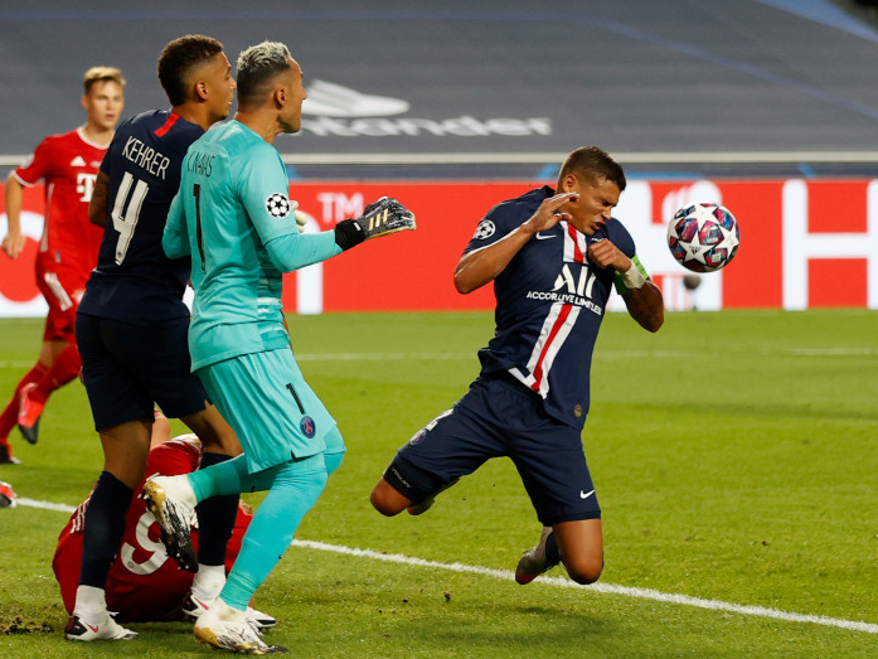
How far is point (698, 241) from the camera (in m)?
12.031
